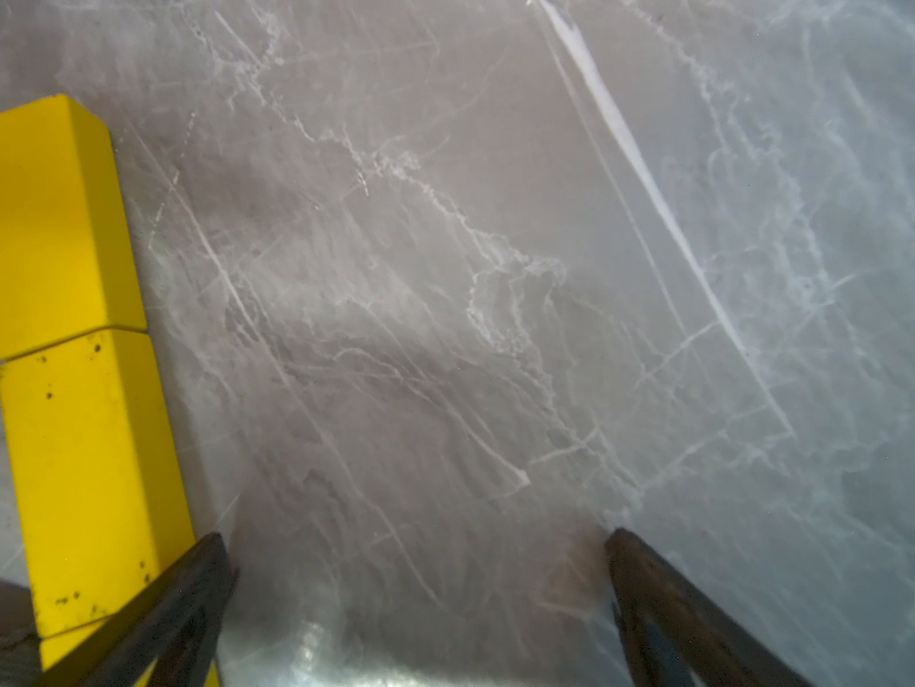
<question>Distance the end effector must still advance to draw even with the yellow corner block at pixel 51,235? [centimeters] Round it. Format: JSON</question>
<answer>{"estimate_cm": 4}</answer>
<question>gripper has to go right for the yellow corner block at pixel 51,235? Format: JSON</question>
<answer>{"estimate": false}</answer>
